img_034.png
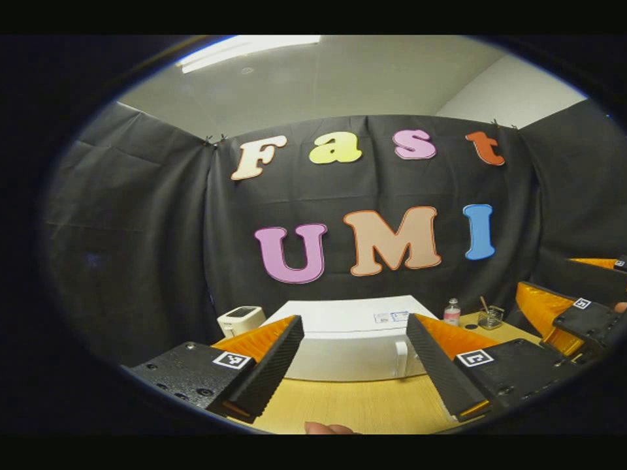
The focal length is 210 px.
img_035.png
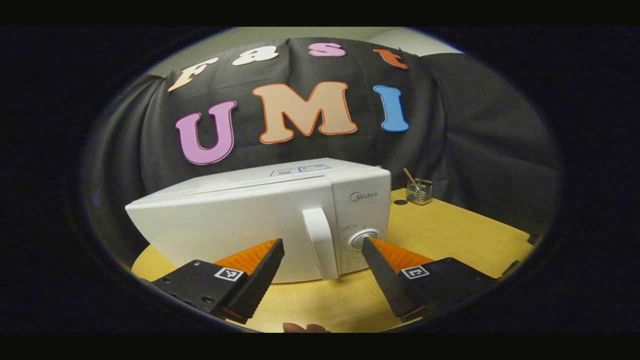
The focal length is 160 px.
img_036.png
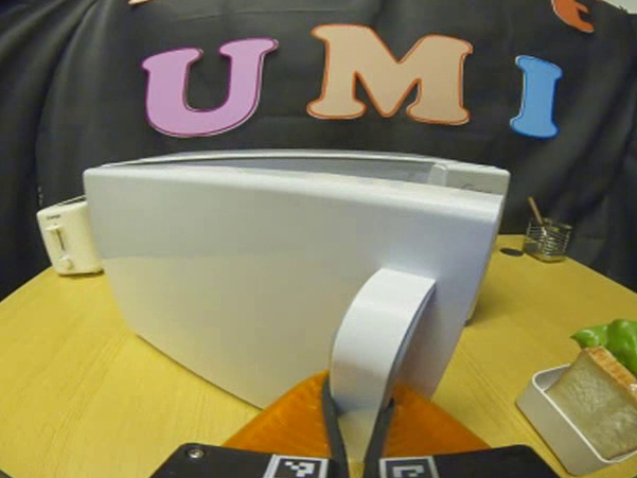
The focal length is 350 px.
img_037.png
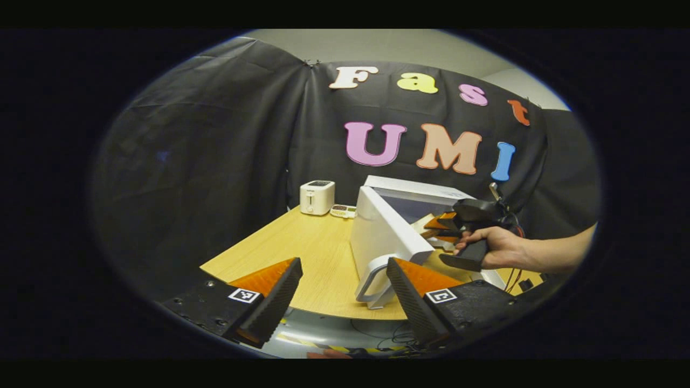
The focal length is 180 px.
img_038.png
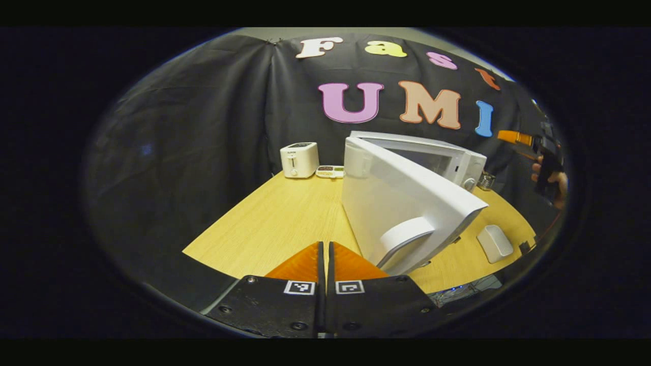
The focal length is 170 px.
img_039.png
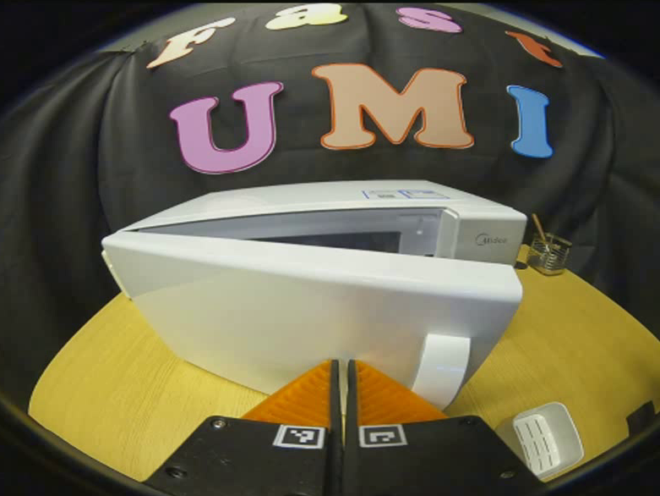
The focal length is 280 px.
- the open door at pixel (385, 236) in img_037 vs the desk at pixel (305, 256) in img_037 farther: The desk
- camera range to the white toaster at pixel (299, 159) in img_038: 0.622 m
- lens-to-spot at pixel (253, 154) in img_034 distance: 0.865 m
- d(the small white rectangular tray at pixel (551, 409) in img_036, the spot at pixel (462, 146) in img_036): 0.648 m
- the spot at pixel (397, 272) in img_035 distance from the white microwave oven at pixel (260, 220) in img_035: 0.144 m
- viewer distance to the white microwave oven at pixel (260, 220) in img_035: 0.163 m
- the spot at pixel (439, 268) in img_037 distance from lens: 0.416 m
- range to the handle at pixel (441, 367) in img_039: 0.110 m
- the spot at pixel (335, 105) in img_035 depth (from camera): 0.528 m
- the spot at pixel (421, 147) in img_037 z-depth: 0.770 m
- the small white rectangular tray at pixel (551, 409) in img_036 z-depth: 0.182 m
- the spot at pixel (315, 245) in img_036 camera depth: 0.136 m
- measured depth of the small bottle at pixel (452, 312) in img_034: 0.534 m
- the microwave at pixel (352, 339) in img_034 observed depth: 0.384 m
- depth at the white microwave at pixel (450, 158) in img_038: 0.353 m
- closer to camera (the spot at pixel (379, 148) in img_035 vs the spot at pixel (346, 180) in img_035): The spot at pixel (346, 180) in img_035
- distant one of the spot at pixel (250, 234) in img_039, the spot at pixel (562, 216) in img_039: The spot at pixel (562, 216) in img_039
